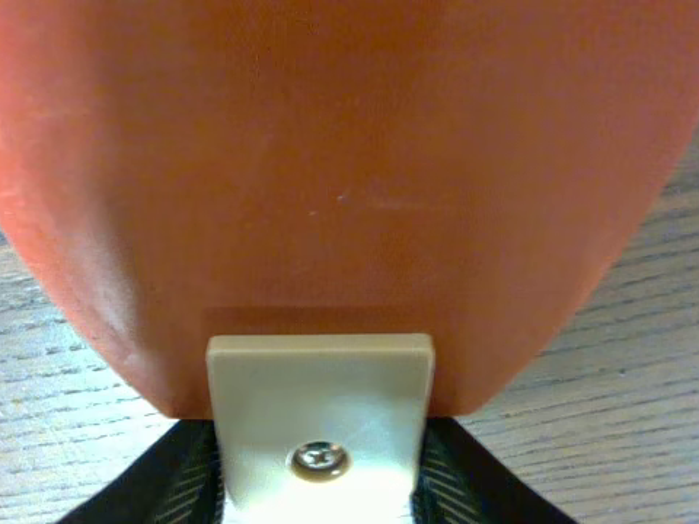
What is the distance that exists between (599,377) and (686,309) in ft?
0.067

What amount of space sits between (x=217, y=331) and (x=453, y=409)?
45 millimetres

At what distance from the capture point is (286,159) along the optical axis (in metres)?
0.064

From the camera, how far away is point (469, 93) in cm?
6.2

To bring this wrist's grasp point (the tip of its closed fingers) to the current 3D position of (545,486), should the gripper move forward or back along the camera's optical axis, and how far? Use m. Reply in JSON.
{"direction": "forward", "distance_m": 0.018}

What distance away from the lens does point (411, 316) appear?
7.6 centimetres

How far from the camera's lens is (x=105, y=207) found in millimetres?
65

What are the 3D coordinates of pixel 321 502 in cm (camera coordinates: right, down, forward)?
(-0.5, 4.5, 8.7)

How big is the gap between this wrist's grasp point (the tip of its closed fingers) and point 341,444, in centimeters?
1.5

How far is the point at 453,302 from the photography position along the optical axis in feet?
0.251

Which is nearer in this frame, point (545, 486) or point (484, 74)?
point (484, 74)

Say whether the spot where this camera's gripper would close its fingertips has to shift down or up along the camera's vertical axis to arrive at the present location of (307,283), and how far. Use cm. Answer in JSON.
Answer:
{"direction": "up", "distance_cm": 3.1}

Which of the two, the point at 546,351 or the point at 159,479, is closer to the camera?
the point at 159,479

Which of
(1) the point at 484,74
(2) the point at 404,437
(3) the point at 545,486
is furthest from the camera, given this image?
(3) the point at 545,486

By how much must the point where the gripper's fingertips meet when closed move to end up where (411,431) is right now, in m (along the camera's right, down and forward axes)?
(0.018, -0.006, -0.014)

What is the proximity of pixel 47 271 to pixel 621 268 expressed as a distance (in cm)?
9.9

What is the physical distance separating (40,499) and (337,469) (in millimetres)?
74

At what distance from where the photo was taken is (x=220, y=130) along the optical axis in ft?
0.203

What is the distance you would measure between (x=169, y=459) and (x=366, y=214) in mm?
49

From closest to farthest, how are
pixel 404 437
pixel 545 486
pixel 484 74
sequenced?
pixel 484 74
pixel 404 437
pixel 545 486

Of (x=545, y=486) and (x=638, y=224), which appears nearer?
(x=638, y=224)

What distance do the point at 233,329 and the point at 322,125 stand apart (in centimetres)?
3.5

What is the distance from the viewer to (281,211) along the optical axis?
2.65 inches

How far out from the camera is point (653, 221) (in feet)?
0.275

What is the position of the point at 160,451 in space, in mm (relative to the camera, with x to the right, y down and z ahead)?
(-30, 31, 74)

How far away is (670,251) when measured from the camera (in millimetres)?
87

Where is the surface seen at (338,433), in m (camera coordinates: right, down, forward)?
(-0.002, 0.029, 0.079)
